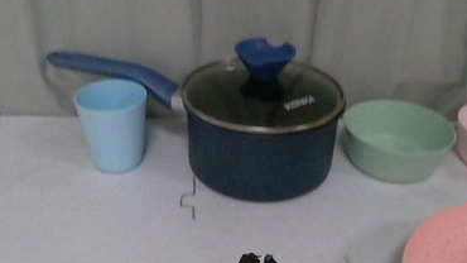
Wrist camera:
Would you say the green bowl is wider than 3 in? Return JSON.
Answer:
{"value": true}
